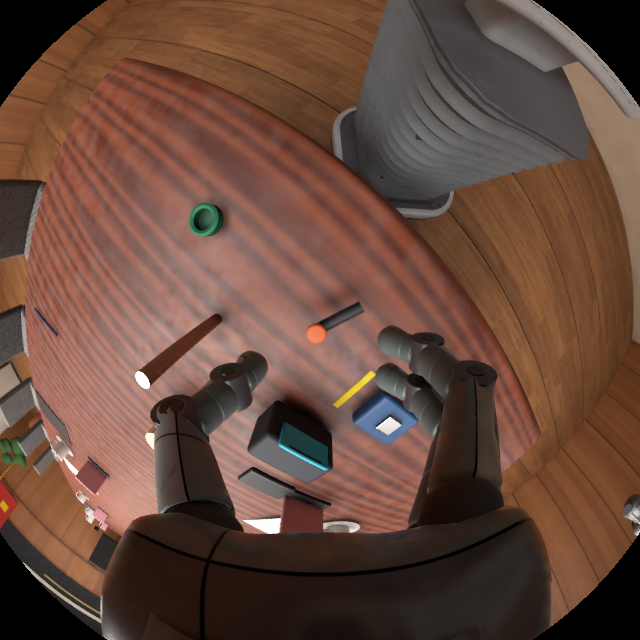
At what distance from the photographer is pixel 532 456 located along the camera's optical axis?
1.69 meters

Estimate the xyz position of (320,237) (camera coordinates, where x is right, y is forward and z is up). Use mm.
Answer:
(1, 295, 110)

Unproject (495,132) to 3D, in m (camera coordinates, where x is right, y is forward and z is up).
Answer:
(0.232, 0.169, 0.248)

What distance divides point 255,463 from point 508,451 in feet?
2.35

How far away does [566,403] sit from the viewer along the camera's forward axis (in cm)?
143.2

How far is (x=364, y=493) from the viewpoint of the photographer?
18.71 inches

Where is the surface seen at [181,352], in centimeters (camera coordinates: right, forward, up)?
(-15.0, 21.8, -3.5)

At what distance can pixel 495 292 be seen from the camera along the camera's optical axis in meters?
1.09

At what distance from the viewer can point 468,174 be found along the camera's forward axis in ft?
1.23

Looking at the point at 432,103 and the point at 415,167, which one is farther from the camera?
the point at 415,167

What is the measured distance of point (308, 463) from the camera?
0.31 m

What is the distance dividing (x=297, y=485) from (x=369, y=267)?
1.684 feet

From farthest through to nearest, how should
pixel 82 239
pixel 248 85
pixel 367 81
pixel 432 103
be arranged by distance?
pixel 248 85 → pixel 367 81 → pixel 82 239 → pixel 432 103

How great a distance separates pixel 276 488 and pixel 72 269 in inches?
27.95

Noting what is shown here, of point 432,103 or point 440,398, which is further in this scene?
point 432,103

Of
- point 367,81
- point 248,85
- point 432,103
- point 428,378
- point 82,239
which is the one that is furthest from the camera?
point 248,85

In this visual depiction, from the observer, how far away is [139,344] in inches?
13.75

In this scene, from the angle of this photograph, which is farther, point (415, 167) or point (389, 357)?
point (415, 167)

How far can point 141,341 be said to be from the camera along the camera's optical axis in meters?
0.35

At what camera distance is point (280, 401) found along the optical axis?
0.37 m

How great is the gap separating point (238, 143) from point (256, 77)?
119.0 centimetres

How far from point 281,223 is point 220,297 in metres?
0.14

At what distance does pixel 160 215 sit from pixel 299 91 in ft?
3.70
